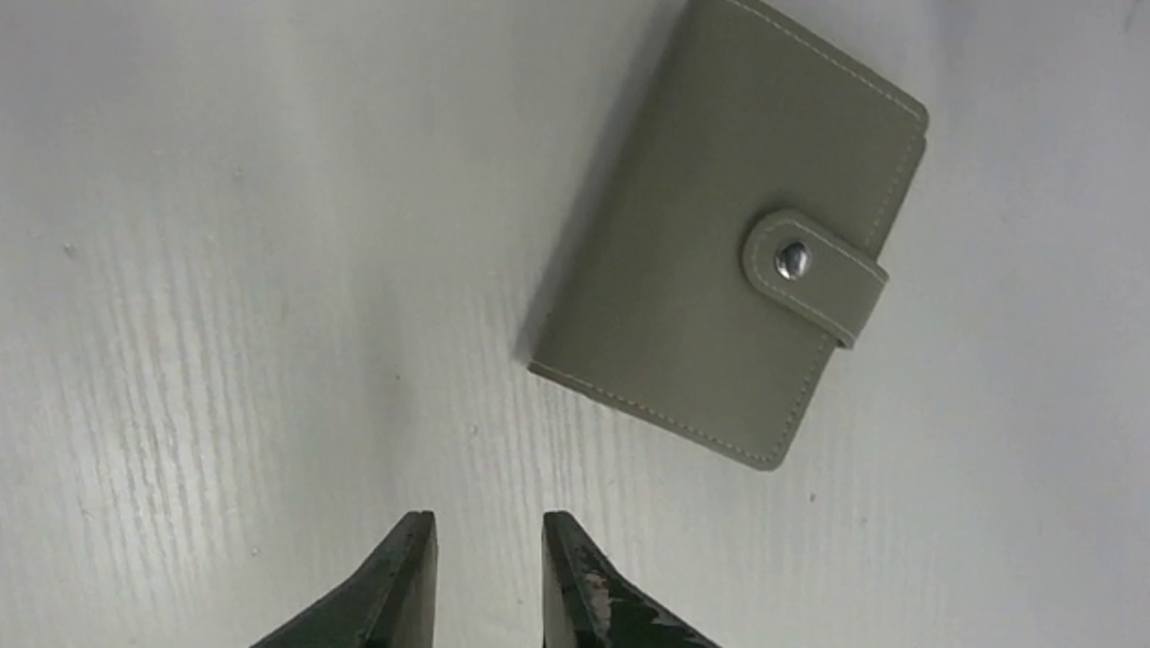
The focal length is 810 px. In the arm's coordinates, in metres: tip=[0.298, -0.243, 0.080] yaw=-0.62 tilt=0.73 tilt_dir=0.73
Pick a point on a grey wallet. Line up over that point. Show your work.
Grey wallet: pixel (724, 285)
Spot straight below the gripper: (439, 451)
Error right in the image: about 0.070 m
Error up in the image: about 0.044 m
Image right, in the arm's axes = (cos(yaw), sin(yaw)) = (cos(-0.62), sin(-0.62)) = (0.814, -0.581)
Image up, in the arm's axes = (-sin(yaw), cos(yaw)) = (0.581, 0.814)
Move = error right * image right + error up * image up = 0.070 * (0.814, -0.581) + 0.044 * (0.581, 0.814) = (0.083, -0.005) m
New position = tip + move = (0.298, -0.243) + (0.083, -0.005) = (0.381, -0.248) m
Distance to move = sqrt(0.083^2 + (-0.005)^2) = 0.083 m
Lined up to begin with (within 0.02 m)? 0.083 >= 0.02, so no
